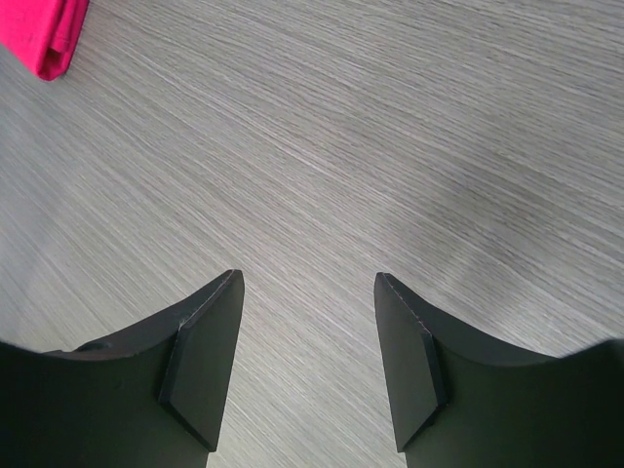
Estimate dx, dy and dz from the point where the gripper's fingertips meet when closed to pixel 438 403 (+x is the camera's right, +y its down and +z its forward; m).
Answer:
(0.027, 0.015, -0.076)

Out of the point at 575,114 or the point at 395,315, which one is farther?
the point at 575,114

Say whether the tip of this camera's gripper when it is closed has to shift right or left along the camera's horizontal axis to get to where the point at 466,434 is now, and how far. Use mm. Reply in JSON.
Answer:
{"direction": "right", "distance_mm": 29}

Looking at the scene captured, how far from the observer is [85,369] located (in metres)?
0.05

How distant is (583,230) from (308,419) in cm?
22.7

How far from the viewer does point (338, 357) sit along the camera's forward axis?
0.912 feet

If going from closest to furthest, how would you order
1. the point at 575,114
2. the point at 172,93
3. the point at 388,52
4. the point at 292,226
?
the point at 575,114, the point at 388,52, the point at 292,226, the point at 172,93

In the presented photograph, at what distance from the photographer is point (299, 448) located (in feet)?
0.98

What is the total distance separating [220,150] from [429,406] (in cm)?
28.1

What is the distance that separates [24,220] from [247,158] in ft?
1.14

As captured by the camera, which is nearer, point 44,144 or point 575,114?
point 575,114

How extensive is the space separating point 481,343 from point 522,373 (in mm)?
34

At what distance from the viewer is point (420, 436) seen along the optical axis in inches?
3.42

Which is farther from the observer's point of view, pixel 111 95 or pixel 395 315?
pixel 111 95

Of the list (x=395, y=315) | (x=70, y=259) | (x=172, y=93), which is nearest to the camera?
(x=395, y=315)

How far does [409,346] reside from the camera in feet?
0.32

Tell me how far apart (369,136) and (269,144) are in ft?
0.26

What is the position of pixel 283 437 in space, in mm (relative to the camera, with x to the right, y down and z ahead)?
(-24, 163, 304)

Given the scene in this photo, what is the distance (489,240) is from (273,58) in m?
0.20

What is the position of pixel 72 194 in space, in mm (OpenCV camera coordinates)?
(-267, -43, 419)

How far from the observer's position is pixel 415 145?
0.24 m

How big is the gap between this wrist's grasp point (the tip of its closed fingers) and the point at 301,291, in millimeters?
143

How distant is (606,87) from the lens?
0.20 meters

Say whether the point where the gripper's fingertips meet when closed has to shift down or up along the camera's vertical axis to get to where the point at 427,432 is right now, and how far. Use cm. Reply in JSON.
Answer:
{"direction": "down", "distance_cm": 2.6}

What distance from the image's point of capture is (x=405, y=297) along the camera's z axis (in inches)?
4.46

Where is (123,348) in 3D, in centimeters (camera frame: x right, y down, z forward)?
(-3.6, 2.2, 7.1)

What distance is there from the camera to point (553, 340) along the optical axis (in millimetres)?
215
